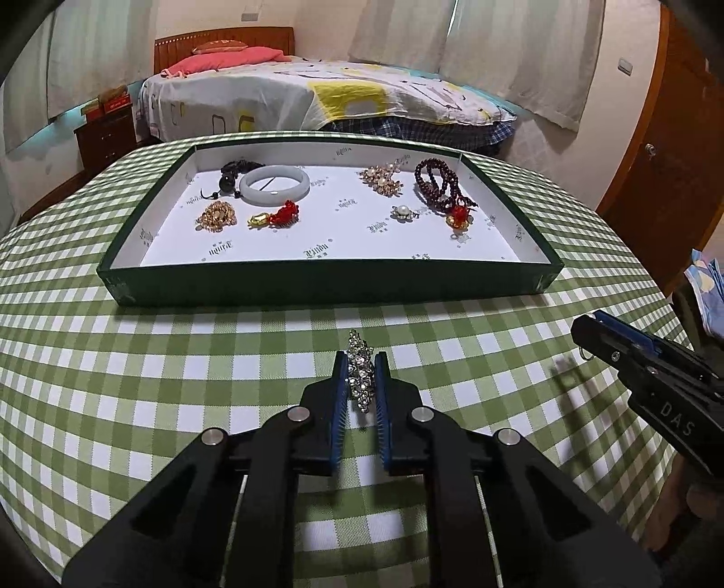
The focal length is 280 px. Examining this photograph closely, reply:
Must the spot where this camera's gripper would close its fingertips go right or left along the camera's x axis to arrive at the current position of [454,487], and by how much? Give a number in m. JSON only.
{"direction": "right", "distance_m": 0.020}

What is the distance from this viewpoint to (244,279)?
13.8 centimetres

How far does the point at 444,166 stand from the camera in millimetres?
267

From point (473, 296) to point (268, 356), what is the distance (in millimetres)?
139

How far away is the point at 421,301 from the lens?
180mm

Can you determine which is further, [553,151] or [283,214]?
[553,151]

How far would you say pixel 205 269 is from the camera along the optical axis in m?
0.13

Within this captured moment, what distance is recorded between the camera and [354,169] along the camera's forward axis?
0.980 ft

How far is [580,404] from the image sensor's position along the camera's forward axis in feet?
0.45

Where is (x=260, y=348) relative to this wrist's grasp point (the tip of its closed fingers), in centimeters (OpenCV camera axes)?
(-5.4, -0.5, 1.0)

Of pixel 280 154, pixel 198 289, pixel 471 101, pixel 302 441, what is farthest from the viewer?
pixel 471 101

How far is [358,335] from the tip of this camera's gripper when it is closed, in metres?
0.03

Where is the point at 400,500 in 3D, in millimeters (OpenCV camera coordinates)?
(17, 93, 97)

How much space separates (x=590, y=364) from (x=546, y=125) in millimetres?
1684

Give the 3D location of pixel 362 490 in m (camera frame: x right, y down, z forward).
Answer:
(0.000, 0.087, 0.100)

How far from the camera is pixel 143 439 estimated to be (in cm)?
9.1

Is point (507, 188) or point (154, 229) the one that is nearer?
point (154, 229)

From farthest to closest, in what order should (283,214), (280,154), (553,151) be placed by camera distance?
(553,151), (280,154), (283,214)

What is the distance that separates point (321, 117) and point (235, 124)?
32.4 centimetres

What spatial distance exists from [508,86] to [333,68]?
38.58 inches

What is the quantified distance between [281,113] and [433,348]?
0.56 meters

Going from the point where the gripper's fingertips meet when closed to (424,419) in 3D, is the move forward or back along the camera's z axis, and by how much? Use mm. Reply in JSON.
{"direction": "back", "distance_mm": 59}

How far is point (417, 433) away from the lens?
0.228 ft

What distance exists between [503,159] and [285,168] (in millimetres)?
1695

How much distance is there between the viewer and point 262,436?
62 millimetres

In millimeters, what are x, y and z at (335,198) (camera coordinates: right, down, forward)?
(-25, -86, 248)

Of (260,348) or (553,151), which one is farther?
(553,151)
